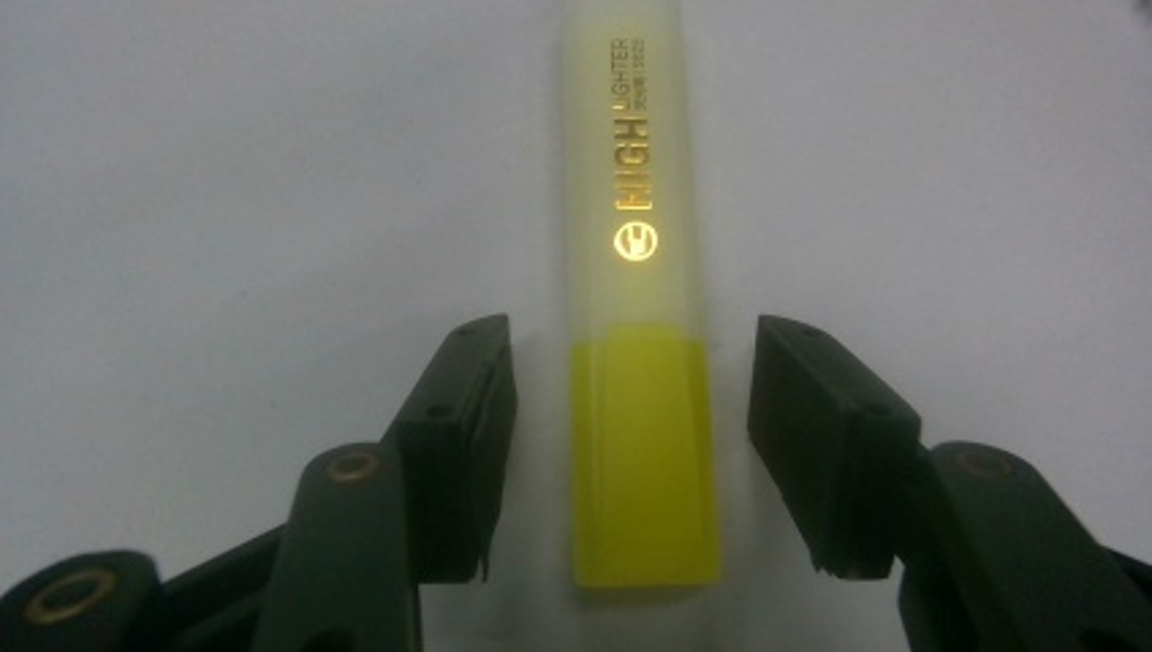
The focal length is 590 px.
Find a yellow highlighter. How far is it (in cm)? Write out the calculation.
Position in the image: (642, 422)
Opposite edges: (571, 294), (696, 291)
Apparent size = √((696 - 571)² + (294 - 291)²) = 125 px
True size ≈ 2.4 cm
Depth = focal length · true size / apparent size = 590 · 2.4 / 125 = 11.3 cm
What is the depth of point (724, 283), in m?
0.121
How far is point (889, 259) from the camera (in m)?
0.124
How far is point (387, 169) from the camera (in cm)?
12.5
